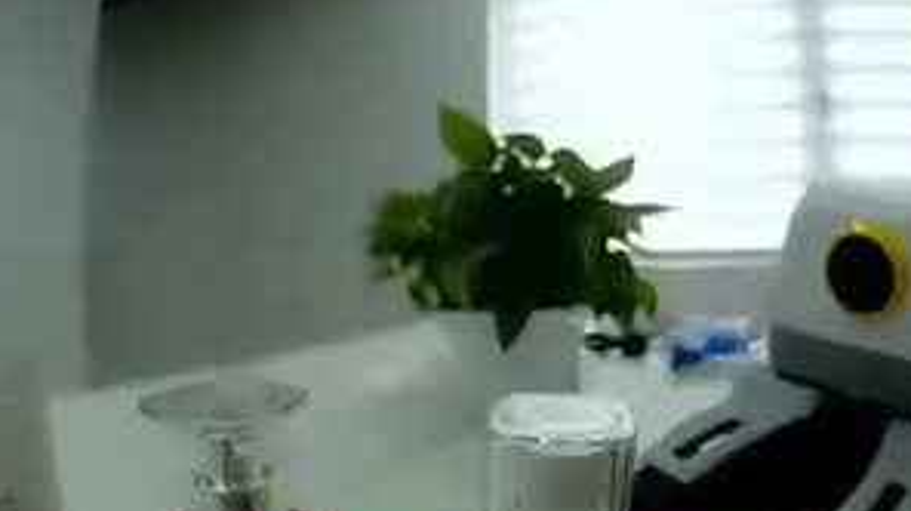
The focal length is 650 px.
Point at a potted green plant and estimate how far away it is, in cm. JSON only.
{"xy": [521, 244], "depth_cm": 74.9}
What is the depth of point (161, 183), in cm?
300.9
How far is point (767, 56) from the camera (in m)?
2.13
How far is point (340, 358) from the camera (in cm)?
119.3
